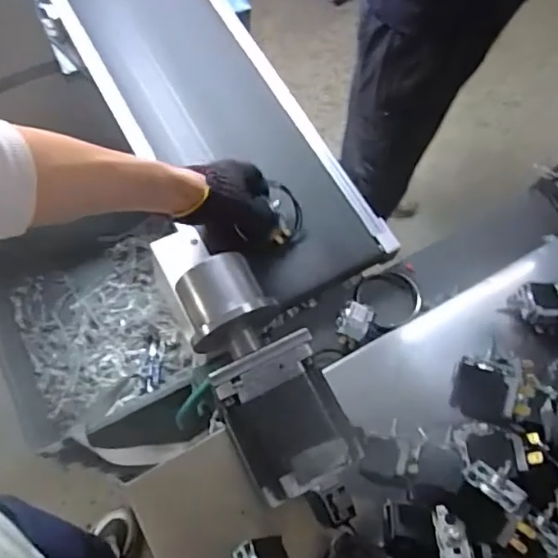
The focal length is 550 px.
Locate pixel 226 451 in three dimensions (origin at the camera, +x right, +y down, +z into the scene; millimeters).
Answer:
(-54, 176, 560)

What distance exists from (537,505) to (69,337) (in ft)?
2.79

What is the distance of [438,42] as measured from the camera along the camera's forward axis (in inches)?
32.76

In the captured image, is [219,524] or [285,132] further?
[285,132]

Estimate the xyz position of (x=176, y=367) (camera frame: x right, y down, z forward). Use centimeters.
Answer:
(-19.0, 16.4, 102.1)

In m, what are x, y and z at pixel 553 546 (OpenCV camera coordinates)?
(0.193, 0.188, 0.385)

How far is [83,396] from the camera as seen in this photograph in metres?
0.99

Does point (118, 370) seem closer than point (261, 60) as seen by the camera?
No

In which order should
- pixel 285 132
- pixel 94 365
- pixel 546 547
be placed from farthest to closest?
pixel 94 365 > pixel 285 132 > pixel 546 547

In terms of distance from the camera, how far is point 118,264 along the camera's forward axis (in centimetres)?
108.8

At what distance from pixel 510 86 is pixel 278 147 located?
57.64 inches

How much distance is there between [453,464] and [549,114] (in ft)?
5.88

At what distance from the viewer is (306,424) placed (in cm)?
42.6

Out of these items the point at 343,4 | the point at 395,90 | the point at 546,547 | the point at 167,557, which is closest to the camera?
the point at 546,547

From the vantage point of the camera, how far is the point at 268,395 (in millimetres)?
431

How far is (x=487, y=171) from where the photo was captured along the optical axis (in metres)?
1.94

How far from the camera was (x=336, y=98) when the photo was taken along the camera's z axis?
1.86 m

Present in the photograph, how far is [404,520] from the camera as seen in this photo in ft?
1.52

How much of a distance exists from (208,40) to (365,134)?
0.32m

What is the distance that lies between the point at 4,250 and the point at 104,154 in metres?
0.71

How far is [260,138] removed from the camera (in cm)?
79.8

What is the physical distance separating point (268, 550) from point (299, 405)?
147 mm
